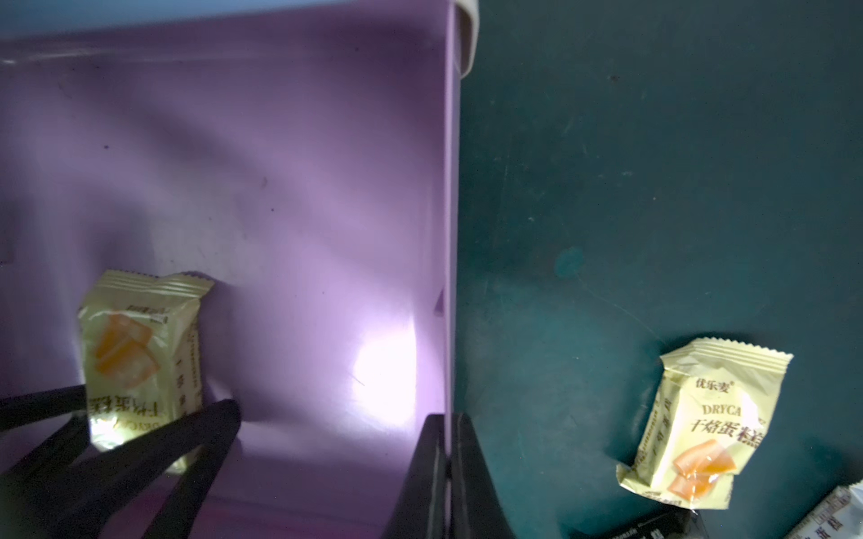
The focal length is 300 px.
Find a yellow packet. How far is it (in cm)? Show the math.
Position in the image: (714, 405)
Opposite edges: (670, 504), (735, 341)
Apparent size = sqrt((735 - 670)^2 + (504 - 341)^2) = 175 px
Physical size: about 8.0 cm
Depth = focal length * physical size / apparent size = 300 * 8.0 / 175 = 13.7 cm
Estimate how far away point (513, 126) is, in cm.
13.0
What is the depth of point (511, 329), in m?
0.149
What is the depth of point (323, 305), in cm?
13.4
